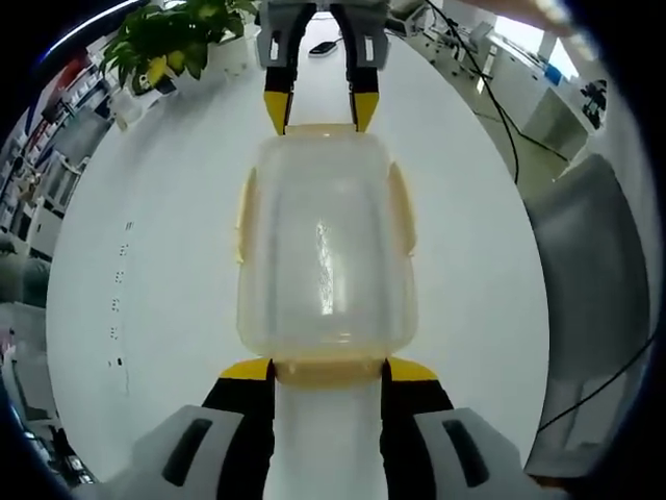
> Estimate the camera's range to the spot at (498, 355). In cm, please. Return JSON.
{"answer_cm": 16.5}
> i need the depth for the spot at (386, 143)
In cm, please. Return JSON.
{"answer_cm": 25.4}
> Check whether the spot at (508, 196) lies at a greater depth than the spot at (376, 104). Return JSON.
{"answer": true}
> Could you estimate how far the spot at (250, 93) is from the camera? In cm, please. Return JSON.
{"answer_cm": 32.4}
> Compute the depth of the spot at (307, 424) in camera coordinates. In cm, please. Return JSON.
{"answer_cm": 15.9}
